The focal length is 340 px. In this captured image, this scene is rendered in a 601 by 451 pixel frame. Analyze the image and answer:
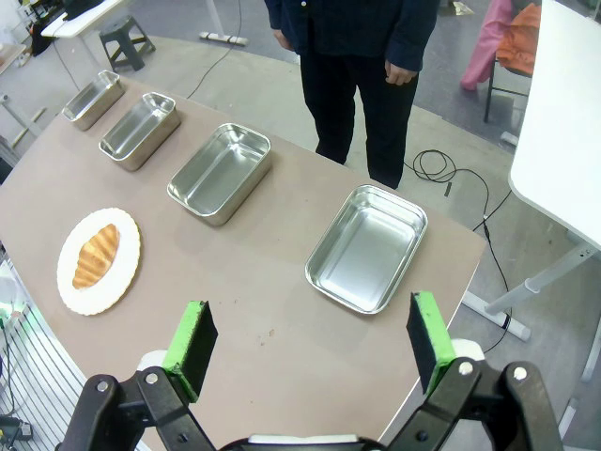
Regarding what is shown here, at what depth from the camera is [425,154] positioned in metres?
1.643

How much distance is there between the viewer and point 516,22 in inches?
48.49

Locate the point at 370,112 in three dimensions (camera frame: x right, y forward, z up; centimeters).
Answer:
(23.4, 108.3, 40.5)

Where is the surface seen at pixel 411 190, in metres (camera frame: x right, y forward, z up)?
(0.533, 1.568, 0.202)

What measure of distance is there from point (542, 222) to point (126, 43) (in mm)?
3191

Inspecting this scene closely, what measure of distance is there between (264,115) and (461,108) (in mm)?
1176

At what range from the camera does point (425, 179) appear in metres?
1.578

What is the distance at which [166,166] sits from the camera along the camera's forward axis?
666 millimetres

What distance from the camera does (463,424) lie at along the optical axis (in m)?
1.063

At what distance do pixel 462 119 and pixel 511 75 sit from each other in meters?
0.649

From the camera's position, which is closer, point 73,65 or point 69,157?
point 69,157

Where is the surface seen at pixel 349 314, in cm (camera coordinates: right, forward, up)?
(7.2, 49.2, -12.2)

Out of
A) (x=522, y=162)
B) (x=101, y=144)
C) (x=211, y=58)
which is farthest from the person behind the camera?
(x=211, y=58)

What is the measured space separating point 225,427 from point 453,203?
1.414 metres

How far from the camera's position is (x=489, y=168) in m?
1.548

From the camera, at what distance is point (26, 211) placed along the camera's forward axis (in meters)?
0.694

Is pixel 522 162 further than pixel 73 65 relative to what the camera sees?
No

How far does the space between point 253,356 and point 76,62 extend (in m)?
3.866

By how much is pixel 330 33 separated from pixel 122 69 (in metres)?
2.623

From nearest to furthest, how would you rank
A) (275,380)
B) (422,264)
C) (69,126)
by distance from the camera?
(275,380) → (422,264) → (69,126)

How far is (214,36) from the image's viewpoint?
2.372 metres

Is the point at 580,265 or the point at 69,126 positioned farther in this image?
the point at 580,265

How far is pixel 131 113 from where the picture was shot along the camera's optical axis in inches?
27.65
